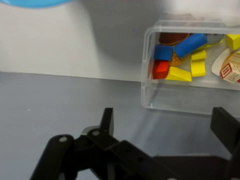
Are the camera and point (164, 162) separated by more than 6.6 in?
No

Along the viewing direction, how far away is point (131, 115)? Tell me briefly.
17.3 in or so.

Tell me the distance from the camera to point (19, 109). Tell me briefly.
The camera is 18.6 in from point (19, 109).

